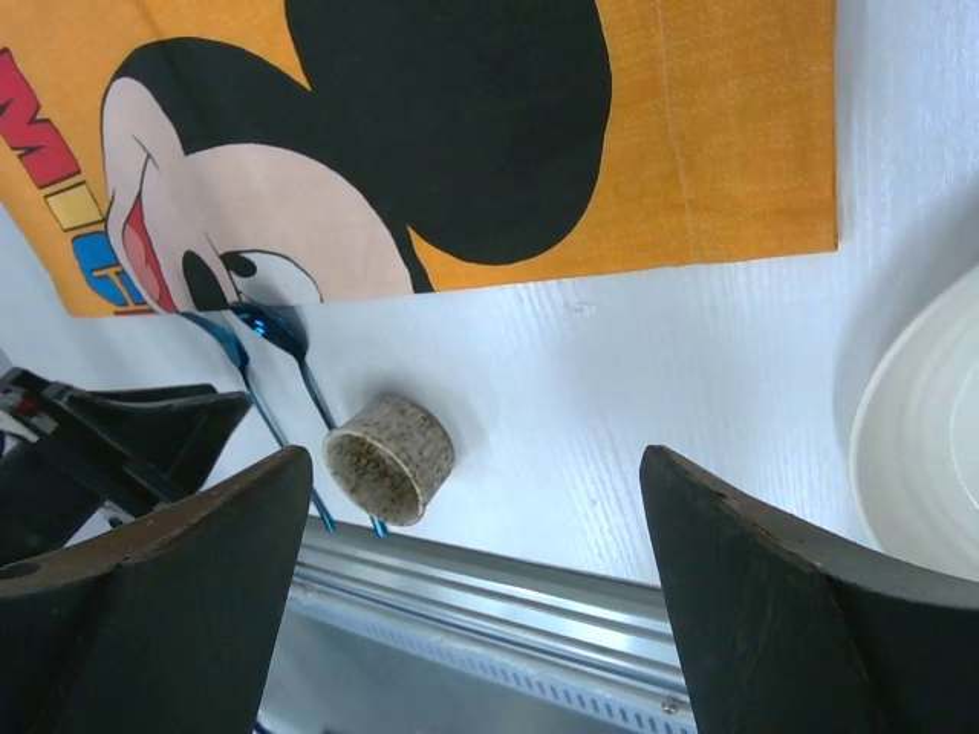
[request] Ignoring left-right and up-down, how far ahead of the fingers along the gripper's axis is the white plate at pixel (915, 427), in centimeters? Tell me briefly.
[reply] Looks like 3.8 centimetres.
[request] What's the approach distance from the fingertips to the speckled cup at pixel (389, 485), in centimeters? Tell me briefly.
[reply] Something like 10.7 centimetres.
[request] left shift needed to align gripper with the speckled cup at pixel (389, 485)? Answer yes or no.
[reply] Yes.
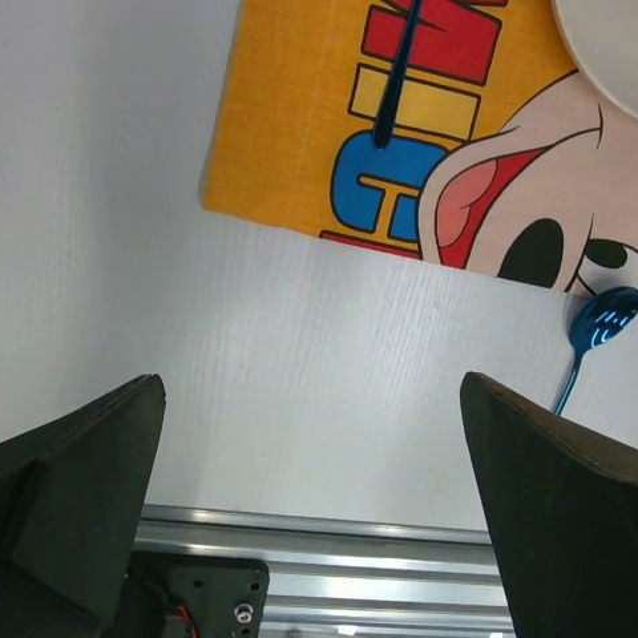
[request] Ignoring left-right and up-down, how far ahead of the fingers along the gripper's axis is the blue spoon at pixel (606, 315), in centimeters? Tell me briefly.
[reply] Looks like 13.7 centimetres.
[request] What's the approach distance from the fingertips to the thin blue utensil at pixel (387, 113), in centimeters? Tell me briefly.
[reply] Something like 19.5 centimetres.
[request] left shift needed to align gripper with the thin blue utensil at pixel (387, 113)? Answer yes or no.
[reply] No.
